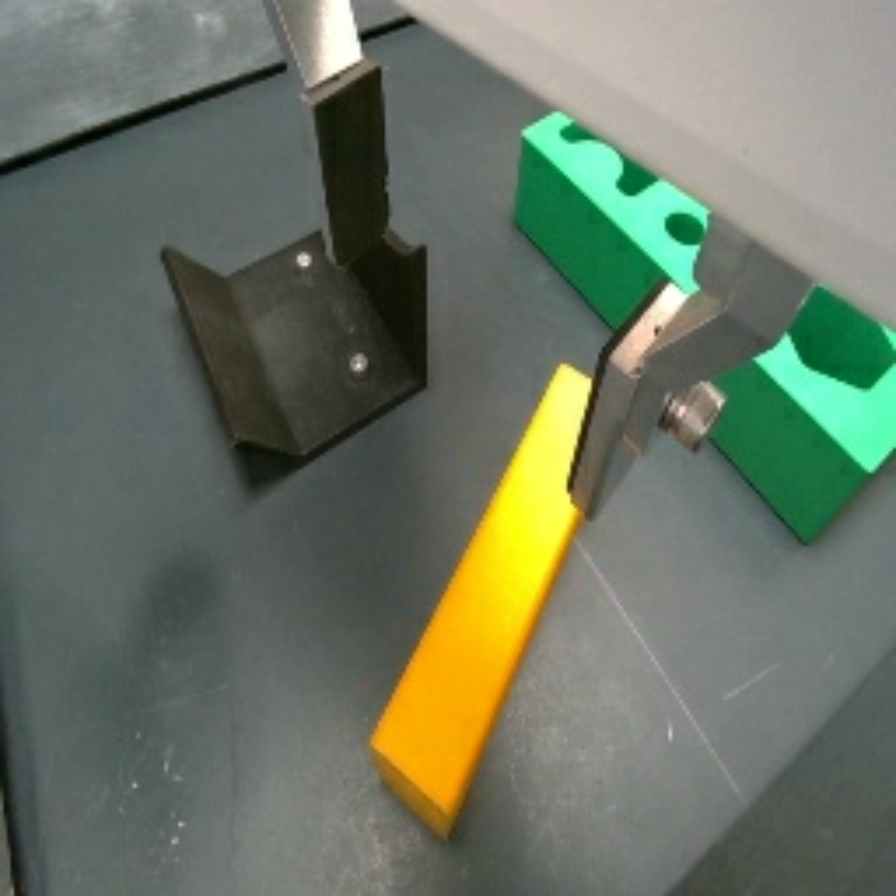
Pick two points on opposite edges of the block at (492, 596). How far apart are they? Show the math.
Physical size ≈ 3.2 cm
Edge pixels: (452, 580), (536, 615)
Size in the image = √((536 - 452)² + (615 - 580)²) = 91 px
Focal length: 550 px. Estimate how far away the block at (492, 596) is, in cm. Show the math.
Depth = focal length × physical size / size in the image = 550 × 3.2 / 91 = 19.3 cm
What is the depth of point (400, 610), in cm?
25.3
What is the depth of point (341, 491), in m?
0.281
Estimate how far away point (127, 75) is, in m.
0.414
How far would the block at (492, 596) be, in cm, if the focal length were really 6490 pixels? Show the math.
Depth = focal length × physical size / size in the image = 6490 × 3.2 / 91 = 228.2 cm
